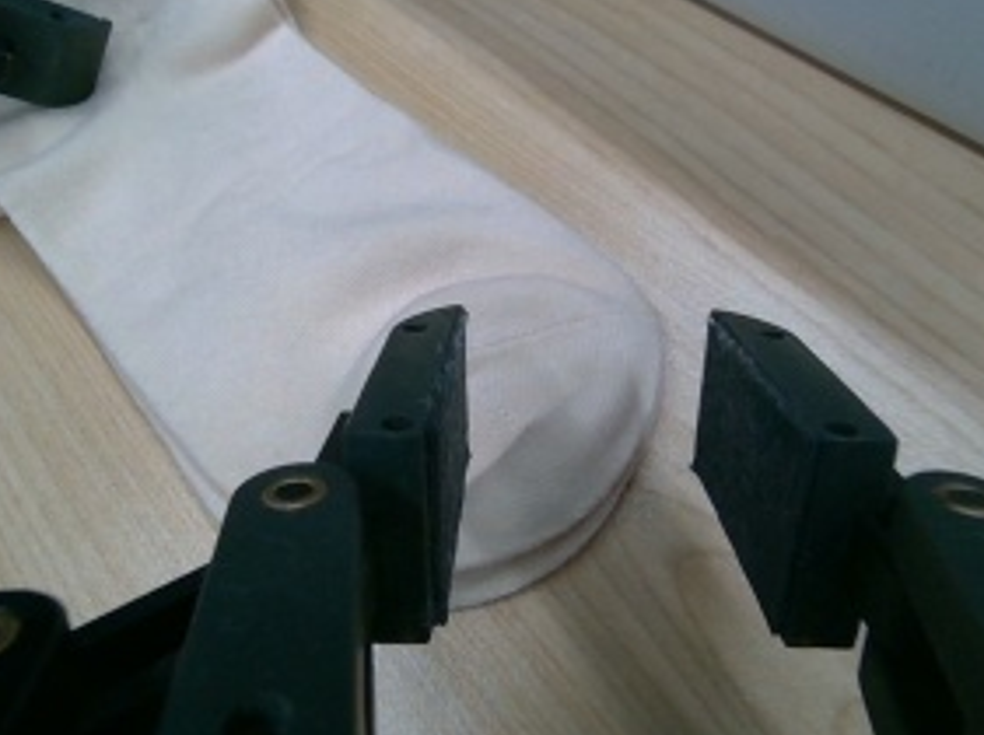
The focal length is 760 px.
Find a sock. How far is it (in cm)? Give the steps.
Location: (250, 215)
Endpoints: (151, 421), (416, 128)
Apparent size = √((416 − 151)² + (421 − 128)²) = 395 px
True size ≈ 7.8 cm
Distance = focal length × true size / apparent size = 760 × 7.8 / 395 = 15.0 cm
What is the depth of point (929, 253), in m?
0.14
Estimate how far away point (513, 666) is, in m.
0.11
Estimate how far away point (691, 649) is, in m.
0.11
